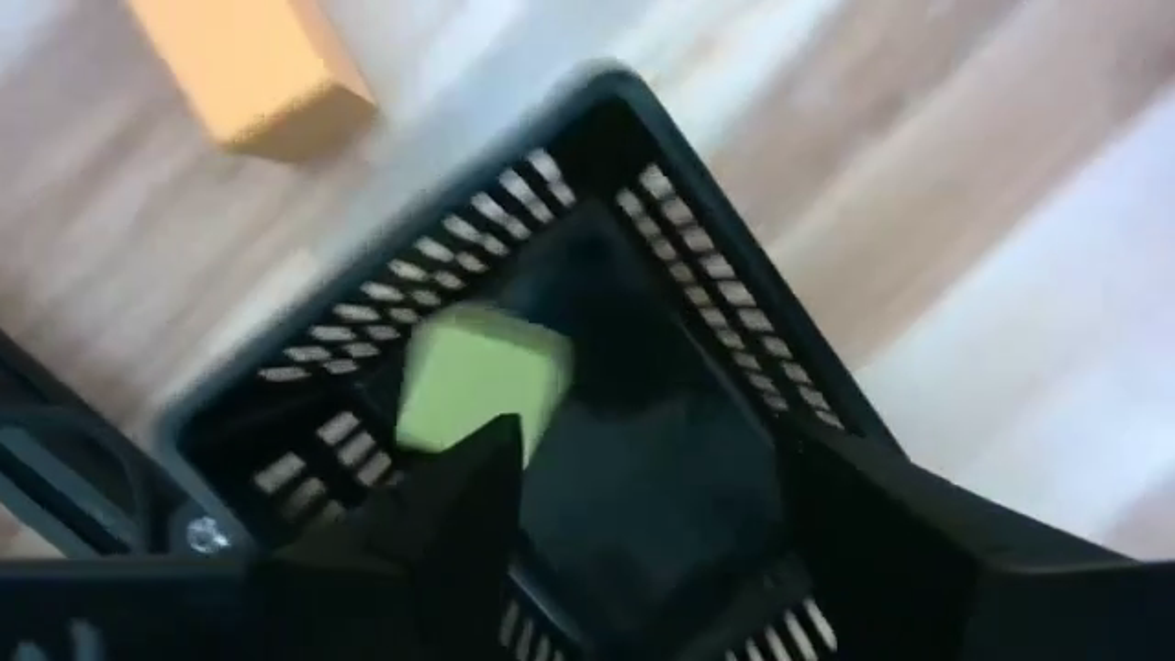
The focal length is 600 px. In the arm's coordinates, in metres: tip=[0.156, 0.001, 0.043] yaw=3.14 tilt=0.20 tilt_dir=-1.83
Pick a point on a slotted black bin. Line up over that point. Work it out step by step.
Slotted black bin: at (604, 276)
Going straight down, the gripper lands at: (621, 377)
Offset right in the image ≈ -0.004 m
Offset up in the image ≈ 0.027 m
Image right, in the arm's axes = (cos(yaw), sin(yaw)) = (cos(3.14), sin(3.14)) = (-1.000, 0.002)
Image up, in the arm's axes = (-sin(yaw), cos(yaw)) = (-0.002, -1.000)
Move = offset right * image right + offset up * image up = -0.004 * (-1.000, 0.002) + 0.027 * (-0.002, -1.000) = (0.004, -0.027) m
New position = tip + move = (0.156, 0.001) + (0.004, -0.027) = (0.160, -0.026) m
Length of the move = sqrt(0.004^2 + (-0.027)^2) = 0.027 m
Lined up before moving (within 0.02 m)? 0.027 >= 0.02, so no
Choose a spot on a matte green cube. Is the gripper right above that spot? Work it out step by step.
Matte green cube: at (474, 382)
Going straight down, the gripper lands at: (621, 377)
Offset right in the image ≈ -0.035 m
Offset up in the image ≈ 0.006 m
Image right, in the arm's axes = (cos(yaw), sin(yaw)) = (cos(3.14), sin(3.14)) = (-1.000, 0.002)
Image up, in the arm's axes = (-sin(yaw), cos(yaw)) = (-0.002, -1.000)
Move = offset right * image right + offset up * image up = -0.035 * (-1.000, 0.002) + 0.006 * (-0.002, -1.000) = (0.035, -0.006) m
New position = tip + move = (0.156, 0.001) + (0.035, -0.006) = (0.191, -0.005) m
Length of the move = sqrt(0.035^2 + (-0.006)^2) = 0.036 m
Lined up (within 0.02 m)? 0.036 >= 0.02, so no
